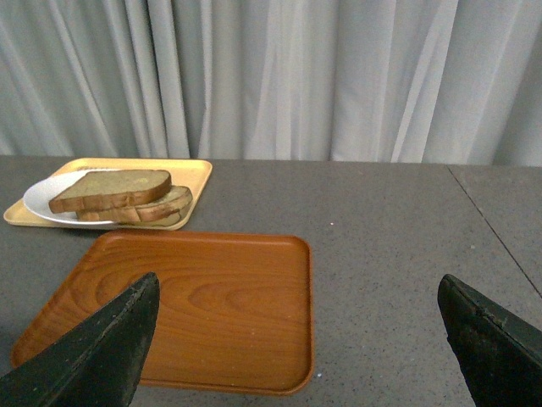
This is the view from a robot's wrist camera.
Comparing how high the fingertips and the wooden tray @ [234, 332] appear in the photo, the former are higher.
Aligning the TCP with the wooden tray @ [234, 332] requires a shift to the left.
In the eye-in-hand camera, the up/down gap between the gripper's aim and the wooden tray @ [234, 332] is 228 mm down.
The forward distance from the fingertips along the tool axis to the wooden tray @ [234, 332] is 170 mm.
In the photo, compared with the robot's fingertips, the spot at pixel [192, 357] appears lower.
